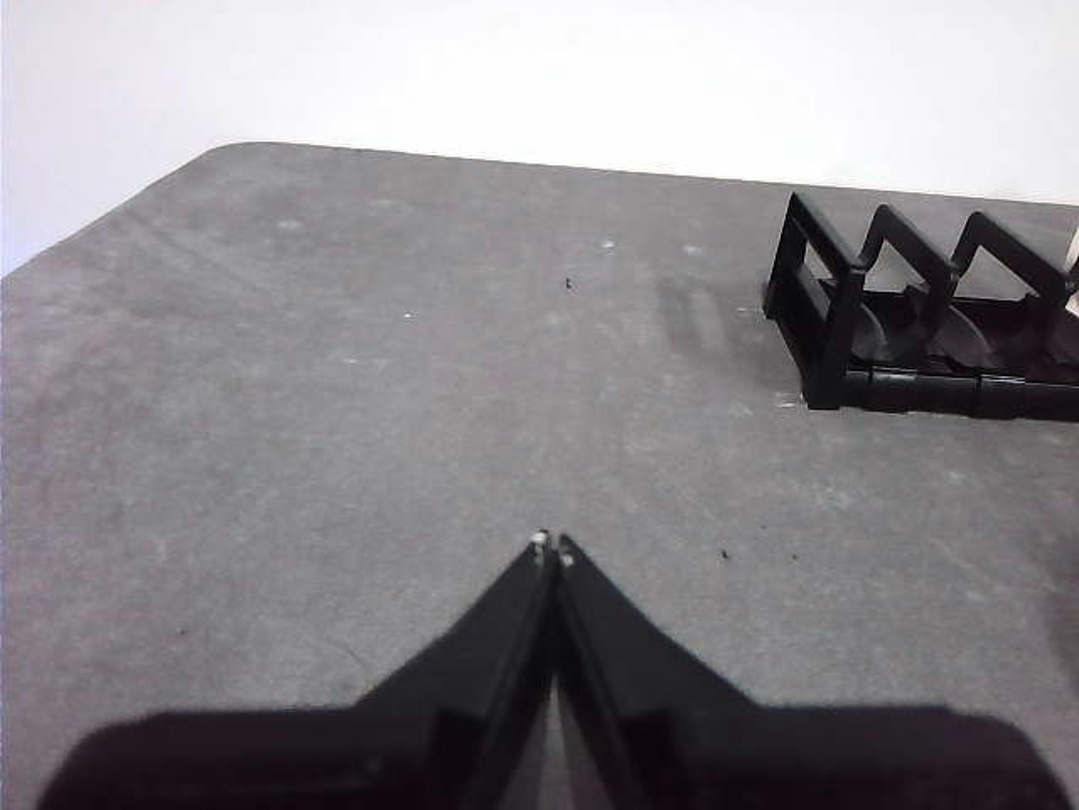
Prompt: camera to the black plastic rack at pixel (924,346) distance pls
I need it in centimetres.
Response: 42.4 centimetres

